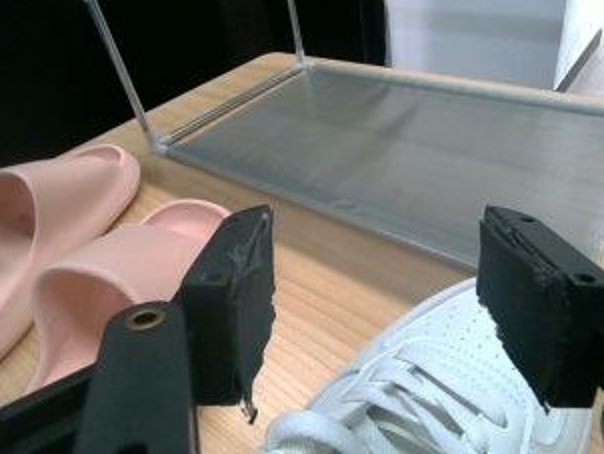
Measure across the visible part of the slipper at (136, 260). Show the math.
Actual size ≈ 13.7 cm
Edge pixels: (39, 339), (210, 202)
Apparent size = √((210 − 39)² + (339 − 202)²) = 219 px
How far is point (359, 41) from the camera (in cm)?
166.6
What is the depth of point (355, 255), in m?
0.324
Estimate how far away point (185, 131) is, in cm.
51.7
